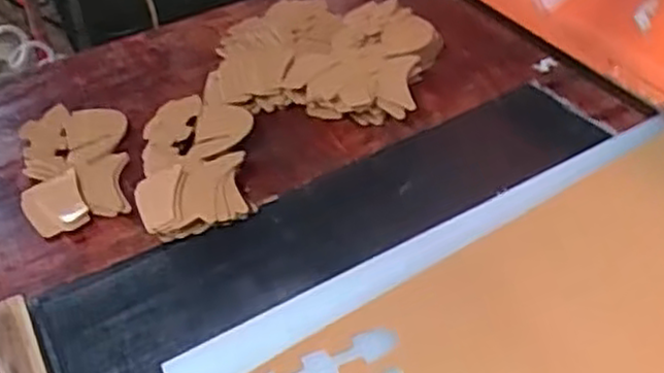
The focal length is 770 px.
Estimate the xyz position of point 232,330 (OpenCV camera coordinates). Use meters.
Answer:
(-0.080, 0.116, 0.617)

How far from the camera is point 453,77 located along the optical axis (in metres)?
0.925

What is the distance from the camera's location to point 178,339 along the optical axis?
2.084 ft

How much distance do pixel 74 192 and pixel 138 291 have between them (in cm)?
17.3

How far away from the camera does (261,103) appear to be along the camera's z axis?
87.7 centimetres

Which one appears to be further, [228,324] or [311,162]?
[311,162]

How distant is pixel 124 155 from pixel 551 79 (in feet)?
1.625

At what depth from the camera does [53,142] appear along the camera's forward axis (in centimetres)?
87.3

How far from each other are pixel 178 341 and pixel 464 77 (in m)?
0.488

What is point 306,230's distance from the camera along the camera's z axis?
0.726 meters

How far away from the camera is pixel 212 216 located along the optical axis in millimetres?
727

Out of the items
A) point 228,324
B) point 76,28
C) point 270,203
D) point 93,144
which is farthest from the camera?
point 76,28

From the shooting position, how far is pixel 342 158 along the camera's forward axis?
812 millimetres

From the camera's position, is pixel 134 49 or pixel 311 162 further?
pixel 134 49

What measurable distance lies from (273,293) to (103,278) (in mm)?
166

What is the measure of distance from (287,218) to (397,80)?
0.229 meters

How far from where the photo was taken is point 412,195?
0.743m

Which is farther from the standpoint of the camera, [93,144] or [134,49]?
[134,49]

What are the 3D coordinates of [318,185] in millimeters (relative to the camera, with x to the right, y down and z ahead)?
(-14, -1, 773)

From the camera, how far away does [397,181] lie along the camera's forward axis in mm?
755

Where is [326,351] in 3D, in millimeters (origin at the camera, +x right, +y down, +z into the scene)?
(-4, 126, 585)

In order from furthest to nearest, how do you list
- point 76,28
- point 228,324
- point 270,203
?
point 76,28, point 270,203, point 228,324

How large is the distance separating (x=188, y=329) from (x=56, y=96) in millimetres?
467
